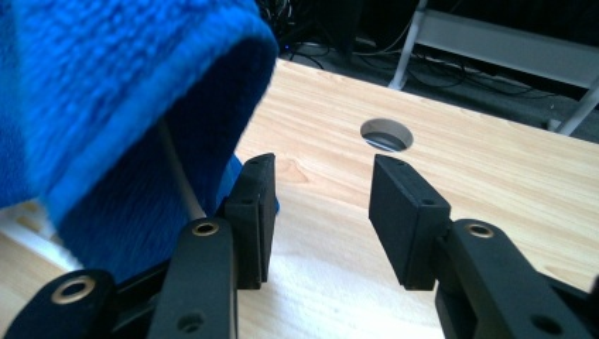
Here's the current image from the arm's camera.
Find which of pixel (390, 24) and pixel (363, 117) lies farther from the camera. Reply in plain English. Pixel (390, 24), it's more distant.
Range to pixel (239, 304), in m? Reply in plain English. Depth: 0.18m.
Would pixel (441, 81) be more than 3m from the camera in this shot? Answer yes or no. No.
Determine whether pixel (561, 28) is positioned at a distance of less than 0.99m from the camera. Answer yes or no. No.
